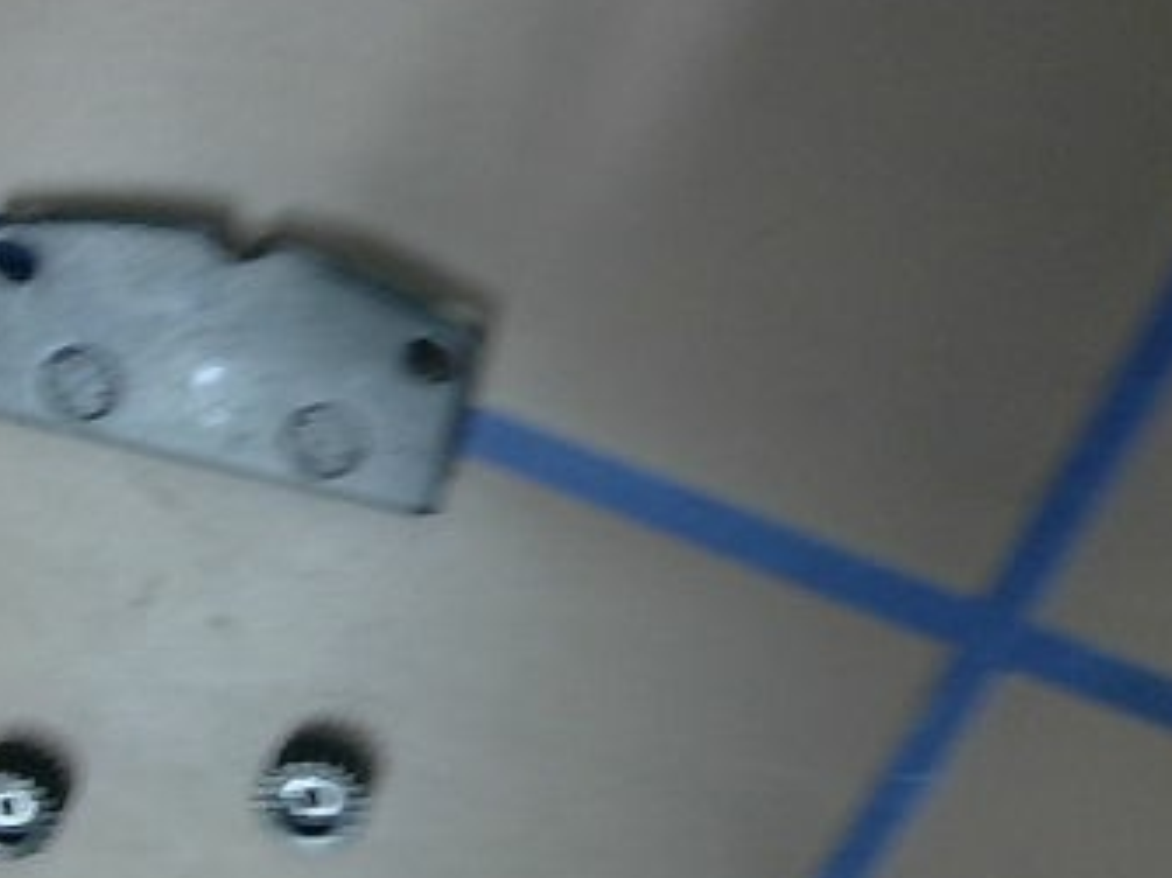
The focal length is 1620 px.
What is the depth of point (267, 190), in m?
0.310
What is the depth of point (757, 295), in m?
0.310
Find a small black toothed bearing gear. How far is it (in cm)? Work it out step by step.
Location: (8, 799)
Edge pixels: (12, 739), (12, 855)
Apparent span = 855 - 739 = 116 px
Physical span ~ 2.6 cm
Depth = focal length * physical span / apparent span = 1620 * 2.6 / 116 = 36.3 cm
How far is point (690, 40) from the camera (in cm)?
29.7
